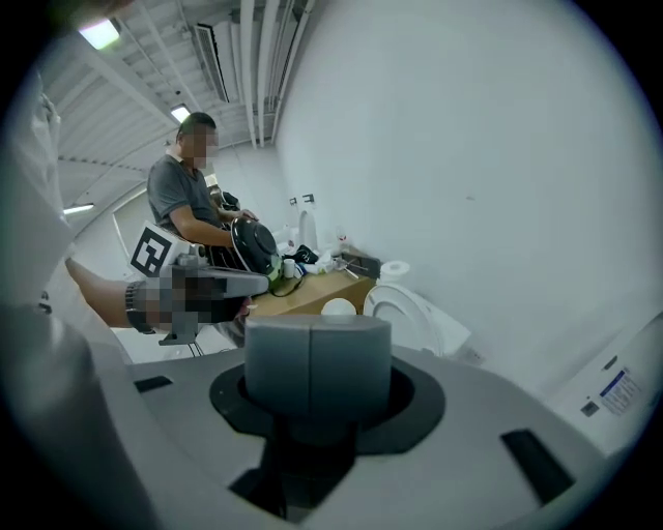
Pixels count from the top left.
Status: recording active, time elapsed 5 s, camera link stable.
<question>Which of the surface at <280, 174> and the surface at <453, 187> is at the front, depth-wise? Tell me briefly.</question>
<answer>Looks like the surface at <453, 187>.</answer>
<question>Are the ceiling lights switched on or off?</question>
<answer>The ceiling lights are switched on.</answer>
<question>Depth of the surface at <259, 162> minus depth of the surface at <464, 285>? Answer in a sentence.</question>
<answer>Depth difference is 2.35 m.</answer>
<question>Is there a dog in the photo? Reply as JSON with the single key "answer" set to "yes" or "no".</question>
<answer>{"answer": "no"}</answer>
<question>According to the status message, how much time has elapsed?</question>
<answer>5 s</answer>
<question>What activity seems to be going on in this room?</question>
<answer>Working with handheld gripper devices at a cluttered table</answer>
